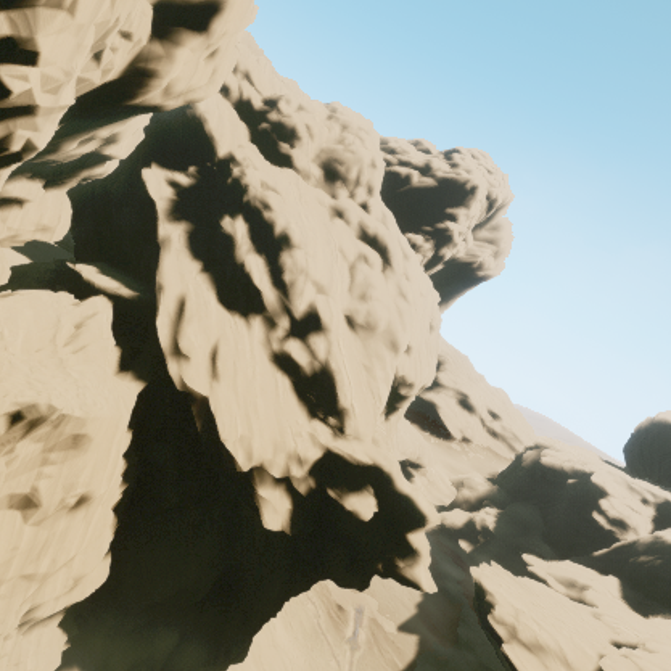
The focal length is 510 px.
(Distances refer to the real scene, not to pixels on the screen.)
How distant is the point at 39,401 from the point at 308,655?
1633 inches

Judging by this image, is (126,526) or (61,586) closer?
(61,586)

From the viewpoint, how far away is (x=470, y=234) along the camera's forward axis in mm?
67731

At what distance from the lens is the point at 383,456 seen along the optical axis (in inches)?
1215

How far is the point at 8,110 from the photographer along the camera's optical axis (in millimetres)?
13825

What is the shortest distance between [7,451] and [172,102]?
1559cm

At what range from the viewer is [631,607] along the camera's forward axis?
169 feet

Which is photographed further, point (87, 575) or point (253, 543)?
point (253, 543)

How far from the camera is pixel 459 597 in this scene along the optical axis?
201ft

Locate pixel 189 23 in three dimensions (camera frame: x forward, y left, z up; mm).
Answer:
(20694, 6328, 13444)

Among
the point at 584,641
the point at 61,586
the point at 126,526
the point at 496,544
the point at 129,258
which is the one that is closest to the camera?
the point at 61,586

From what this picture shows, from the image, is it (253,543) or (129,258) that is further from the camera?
(129,258)

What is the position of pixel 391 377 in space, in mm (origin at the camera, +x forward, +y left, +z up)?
(35127, -3535, -2643)

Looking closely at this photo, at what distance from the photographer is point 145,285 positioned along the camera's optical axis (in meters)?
31.1

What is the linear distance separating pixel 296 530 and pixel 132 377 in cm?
1203

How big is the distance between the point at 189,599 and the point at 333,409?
12775 millimetres

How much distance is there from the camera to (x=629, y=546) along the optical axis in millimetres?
59704

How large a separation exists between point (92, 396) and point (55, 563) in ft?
23.3

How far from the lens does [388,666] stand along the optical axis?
167 ft

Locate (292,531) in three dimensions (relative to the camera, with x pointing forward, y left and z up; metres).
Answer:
(28.21, 2.49, -10.38)

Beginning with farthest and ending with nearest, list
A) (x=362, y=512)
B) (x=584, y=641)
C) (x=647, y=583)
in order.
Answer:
(x=647, y=583) > (x=584, y=641) > (x=362, y=512)

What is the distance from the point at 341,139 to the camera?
147 ft

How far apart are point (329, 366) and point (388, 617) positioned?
35.7 metres
